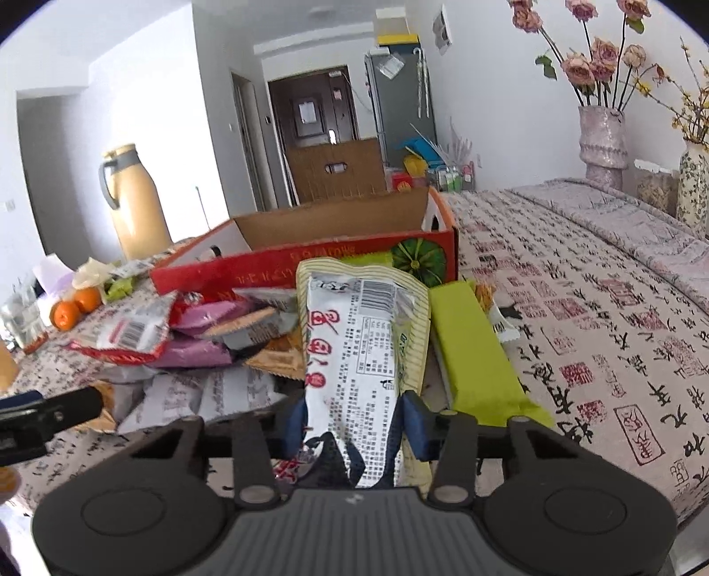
The offset in depth of the red box at (x=266, y=272) relative to the point at (x=173, y=304) is 0.05 metres.
Out of the point at (x=471, y=315) and the long white-and-striped packet at (x=359, y=350), closest to the camera is the long white-and-striped packet at (x=359, y=350).
The real-world distance between the long white-and-striped packet at (x=359, y=350) and the point at (x=548, y=368) is approximately 0.14 metres.
The depth gap between the point at (x=169, y=441) and the farther point at (x=147, y=372) is 0.15 metres.
Looking at the point at (x=471, y=106) and the green packet at (x=474, y=355), the camera sits closer to the green packet at (x=474, y=355).
The vector from the green packet at (x=474, y=355) to the red box at (x=266, y=272) has a length of 0.20 metres.
The z-distance from the camera to the point at (x=548, y=368) is 0.20 metres.
A string stretched from the point at (x=173, y=304) to the point at (x=554, y=196) would measure 0.73 metres.
